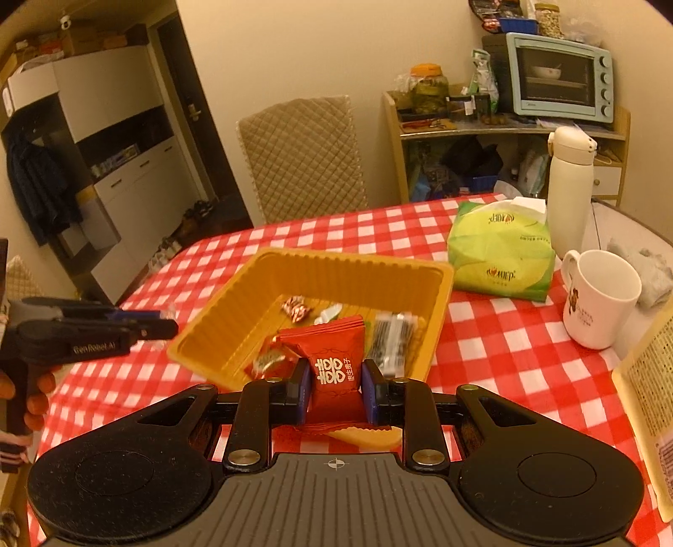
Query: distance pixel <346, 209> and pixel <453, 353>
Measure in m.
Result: 0.951m or so.
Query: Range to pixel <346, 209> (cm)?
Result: Depth: 118.3cm.
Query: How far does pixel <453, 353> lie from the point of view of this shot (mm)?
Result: I'd say 315mm.
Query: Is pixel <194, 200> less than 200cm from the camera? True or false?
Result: false
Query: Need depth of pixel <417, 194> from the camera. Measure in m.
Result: That's 1.010m.
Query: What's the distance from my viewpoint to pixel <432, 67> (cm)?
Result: It's about 85.5cm away.
